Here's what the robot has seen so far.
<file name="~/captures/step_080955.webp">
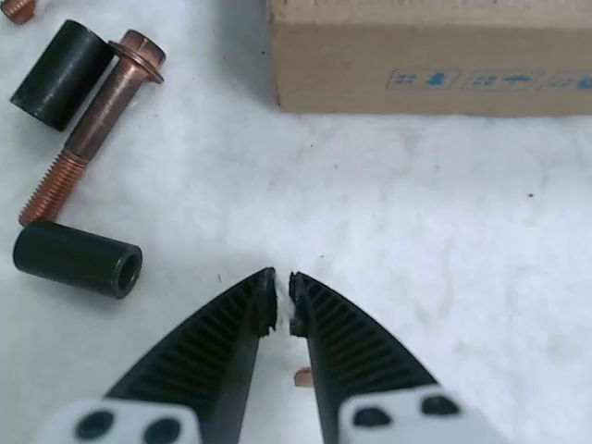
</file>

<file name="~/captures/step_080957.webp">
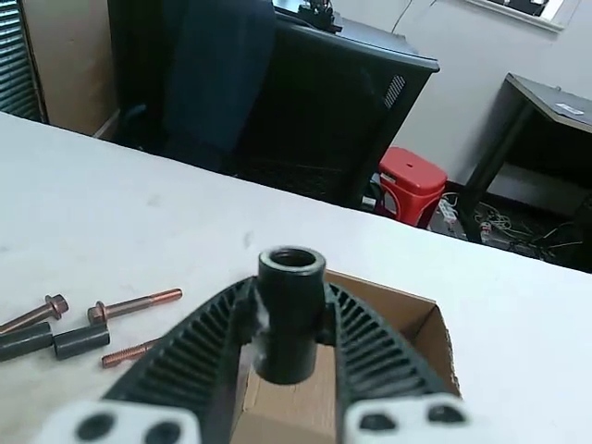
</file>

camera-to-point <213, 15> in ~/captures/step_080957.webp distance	18.9 inches
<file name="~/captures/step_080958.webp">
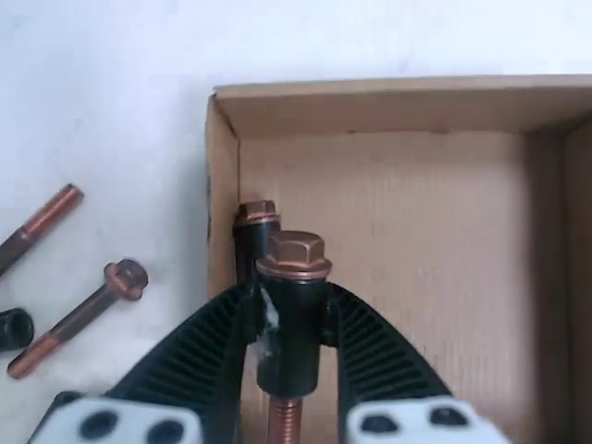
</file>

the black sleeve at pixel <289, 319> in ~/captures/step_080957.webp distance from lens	4.6 inches
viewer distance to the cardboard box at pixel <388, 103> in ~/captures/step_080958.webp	5.7 inches
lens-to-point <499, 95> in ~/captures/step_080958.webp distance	5.5 inches
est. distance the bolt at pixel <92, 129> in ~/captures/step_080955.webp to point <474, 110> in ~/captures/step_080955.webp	5.5 inches
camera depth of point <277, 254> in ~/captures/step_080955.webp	6.1 inches
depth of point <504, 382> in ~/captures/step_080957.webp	14.9 inches
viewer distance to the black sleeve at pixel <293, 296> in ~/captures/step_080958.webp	4.7 inches
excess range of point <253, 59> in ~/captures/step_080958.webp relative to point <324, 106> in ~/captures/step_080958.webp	1.5 inches
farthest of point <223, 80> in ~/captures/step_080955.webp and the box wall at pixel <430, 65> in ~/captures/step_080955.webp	point <223, 80> in ~/captures/step_080955.webp
